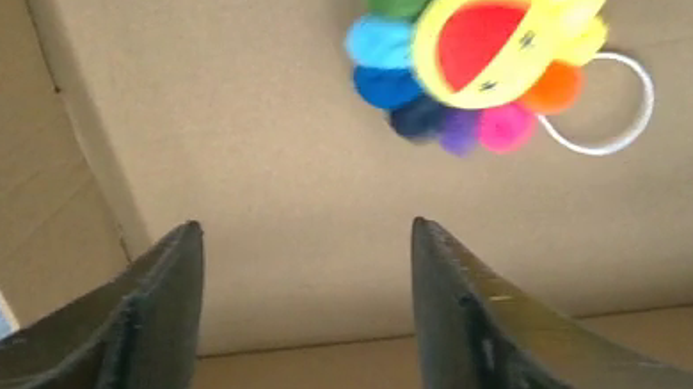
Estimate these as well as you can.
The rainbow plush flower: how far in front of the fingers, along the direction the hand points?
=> about 5.7 centimeters
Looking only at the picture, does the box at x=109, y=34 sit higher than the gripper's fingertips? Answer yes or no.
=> yes
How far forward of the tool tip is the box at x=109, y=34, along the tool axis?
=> about 9.4 centimeters
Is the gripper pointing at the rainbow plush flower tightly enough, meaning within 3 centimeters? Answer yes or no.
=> no
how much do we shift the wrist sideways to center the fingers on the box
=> 6.5 centimeters to the left
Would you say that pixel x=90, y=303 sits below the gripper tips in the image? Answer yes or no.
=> yes
